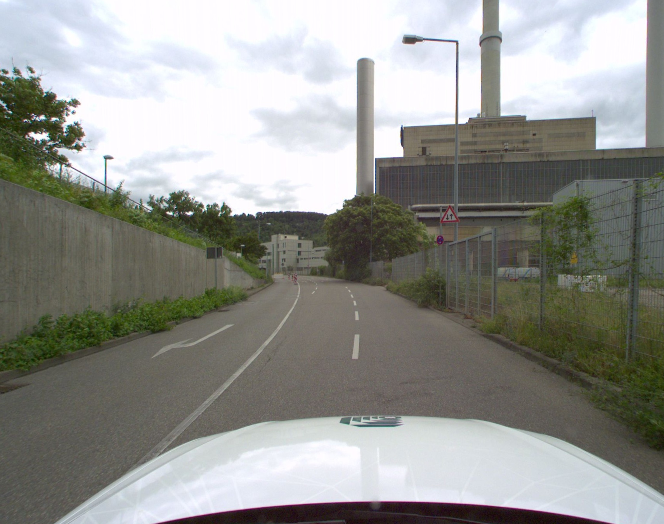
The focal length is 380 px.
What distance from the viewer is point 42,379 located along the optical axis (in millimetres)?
6185

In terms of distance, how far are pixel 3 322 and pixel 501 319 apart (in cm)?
1066

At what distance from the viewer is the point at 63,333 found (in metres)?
8.14

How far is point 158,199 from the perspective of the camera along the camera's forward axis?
32422 mm

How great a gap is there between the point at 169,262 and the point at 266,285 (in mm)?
26050

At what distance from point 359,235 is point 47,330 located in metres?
42.2

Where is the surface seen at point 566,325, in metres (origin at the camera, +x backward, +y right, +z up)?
(-6.26, 4.16, -1.11)

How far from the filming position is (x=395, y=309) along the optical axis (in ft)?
50.3

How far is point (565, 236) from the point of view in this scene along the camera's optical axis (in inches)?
242

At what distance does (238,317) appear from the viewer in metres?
14.6

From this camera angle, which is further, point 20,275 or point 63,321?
point 63,321

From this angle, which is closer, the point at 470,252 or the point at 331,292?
the point at 470,252

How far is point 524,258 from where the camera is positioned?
312 inches

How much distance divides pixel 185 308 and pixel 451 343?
10585mm

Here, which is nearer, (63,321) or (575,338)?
(575,338)

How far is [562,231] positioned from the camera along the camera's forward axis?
6.44 metres

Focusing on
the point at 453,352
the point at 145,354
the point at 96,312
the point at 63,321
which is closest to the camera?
the point at 453,352

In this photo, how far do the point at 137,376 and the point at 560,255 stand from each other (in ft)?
24.2

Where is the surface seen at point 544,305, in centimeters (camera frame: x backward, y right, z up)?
(-699, 419, -83)

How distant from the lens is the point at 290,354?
7.19 m

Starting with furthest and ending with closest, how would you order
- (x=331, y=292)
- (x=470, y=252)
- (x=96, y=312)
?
(x=331, y=292) > (x=470, y=252) > (x=96, y=312)

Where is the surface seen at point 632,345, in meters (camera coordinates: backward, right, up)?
(-4.59, 3.99, -1.09)

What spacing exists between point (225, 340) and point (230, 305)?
11.3 metres
